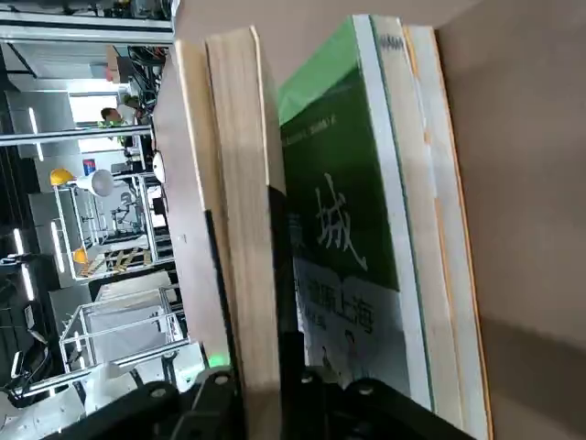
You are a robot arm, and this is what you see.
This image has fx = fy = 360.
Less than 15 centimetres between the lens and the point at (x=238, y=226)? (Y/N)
Y
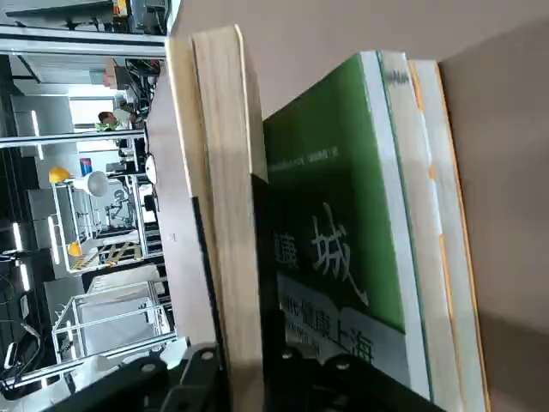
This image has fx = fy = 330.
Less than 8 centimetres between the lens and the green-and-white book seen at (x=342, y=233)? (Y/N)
N
